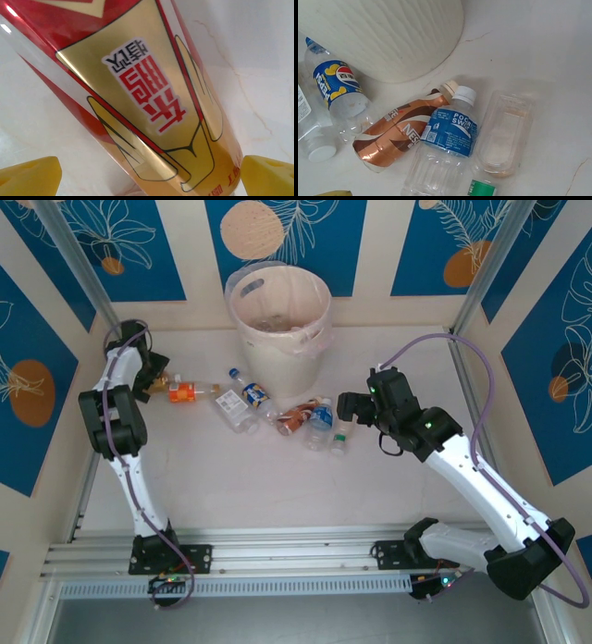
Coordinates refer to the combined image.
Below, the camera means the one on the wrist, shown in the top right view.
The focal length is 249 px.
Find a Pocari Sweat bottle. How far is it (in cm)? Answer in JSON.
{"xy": [443, 154], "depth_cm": 29.6}
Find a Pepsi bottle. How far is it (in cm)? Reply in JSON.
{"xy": [339, 87], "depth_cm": 36.3}
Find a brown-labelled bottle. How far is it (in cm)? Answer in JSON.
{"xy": [396, 138], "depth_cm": 31.8}
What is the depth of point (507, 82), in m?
0.373
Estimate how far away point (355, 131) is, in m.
0.343
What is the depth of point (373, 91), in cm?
41.7
